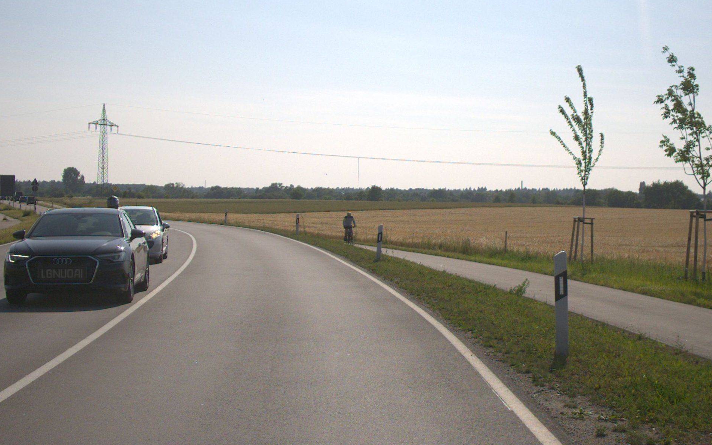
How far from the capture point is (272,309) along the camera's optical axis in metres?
18.1

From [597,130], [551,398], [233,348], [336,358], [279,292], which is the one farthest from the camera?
[597,130]

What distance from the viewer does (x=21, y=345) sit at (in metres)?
13.5

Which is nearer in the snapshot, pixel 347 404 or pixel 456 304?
pixel 347 404

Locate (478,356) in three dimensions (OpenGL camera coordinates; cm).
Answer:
(122, -132, -1273)

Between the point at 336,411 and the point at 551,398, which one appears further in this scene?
the point at 551,398

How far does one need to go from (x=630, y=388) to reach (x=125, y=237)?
10.7m

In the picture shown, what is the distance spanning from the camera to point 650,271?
34052 millimetres

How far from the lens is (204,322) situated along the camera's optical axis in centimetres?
1604

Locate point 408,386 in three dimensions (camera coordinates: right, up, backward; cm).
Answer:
(44, -137, -1076)

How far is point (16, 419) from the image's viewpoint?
892cm

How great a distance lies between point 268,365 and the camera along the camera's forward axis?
1184cm

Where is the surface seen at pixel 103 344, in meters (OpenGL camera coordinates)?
(-2.66, -1.28, -13.46)

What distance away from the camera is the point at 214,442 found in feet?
26.9

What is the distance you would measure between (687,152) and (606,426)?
76.3 feet

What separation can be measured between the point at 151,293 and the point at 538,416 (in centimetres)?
1274

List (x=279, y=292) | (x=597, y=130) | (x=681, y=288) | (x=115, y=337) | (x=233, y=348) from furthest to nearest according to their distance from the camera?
(x=597, y=130) → (x=681, y=288) → (x=279, y=292) → (x=115, y=337) → (x=233, y=348)

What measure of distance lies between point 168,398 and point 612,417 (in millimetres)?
3383

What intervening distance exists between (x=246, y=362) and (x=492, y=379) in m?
2.43

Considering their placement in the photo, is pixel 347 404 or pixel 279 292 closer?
pixel 347 404

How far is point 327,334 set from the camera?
48.2ft

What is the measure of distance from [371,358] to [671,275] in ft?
68.1

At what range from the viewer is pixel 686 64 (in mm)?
32109
